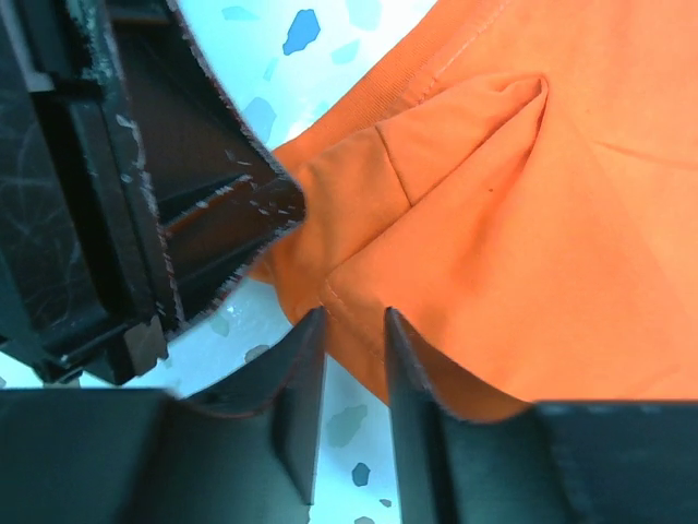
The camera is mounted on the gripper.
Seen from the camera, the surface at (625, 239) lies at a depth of 15.8 centimetres.
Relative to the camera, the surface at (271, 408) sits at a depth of 6.5 centimetres.
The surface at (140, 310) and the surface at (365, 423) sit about 12.4 centimetres from each other.
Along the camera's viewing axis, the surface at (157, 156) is 9.4 centimetres out.
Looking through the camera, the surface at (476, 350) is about 15.7 centimetres away.
